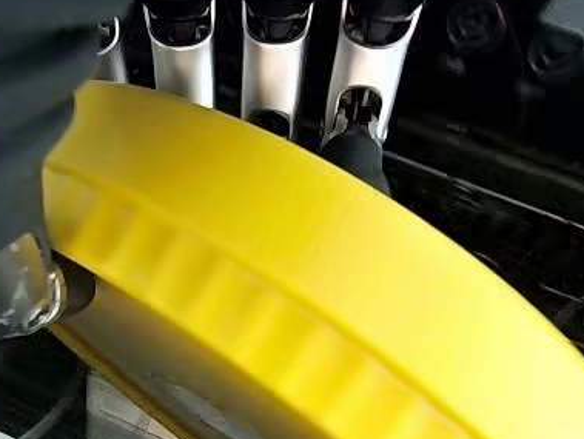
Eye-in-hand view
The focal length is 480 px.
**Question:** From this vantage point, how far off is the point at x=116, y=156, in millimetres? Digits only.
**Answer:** 87

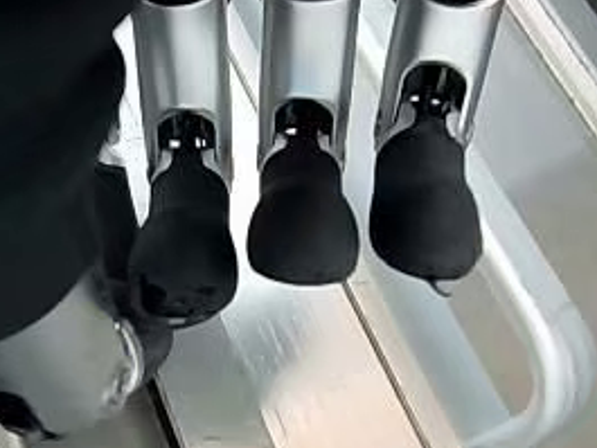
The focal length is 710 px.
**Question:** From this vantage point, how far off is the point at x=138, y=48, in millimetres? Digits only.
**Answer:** 131

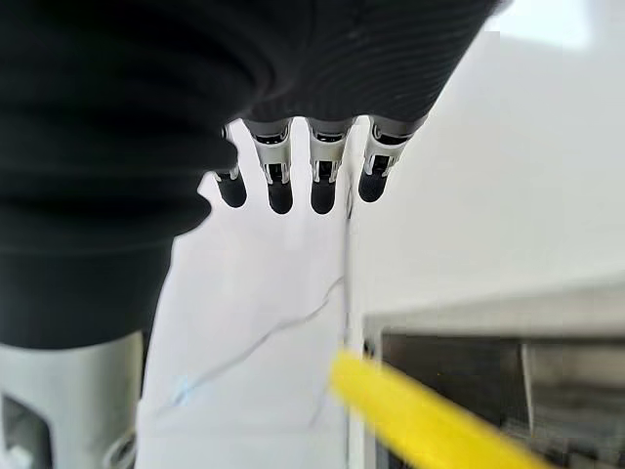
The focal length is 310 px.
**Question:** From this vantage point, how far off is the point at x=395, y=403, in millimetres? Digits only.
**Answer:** 196

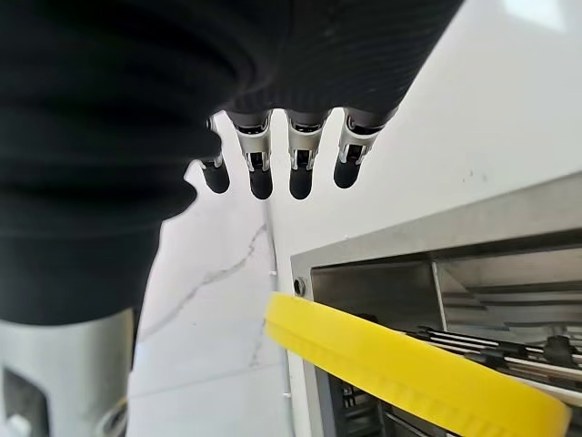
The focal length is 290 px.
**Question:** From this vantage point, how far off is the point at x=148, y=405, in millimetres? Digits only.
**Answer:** 434

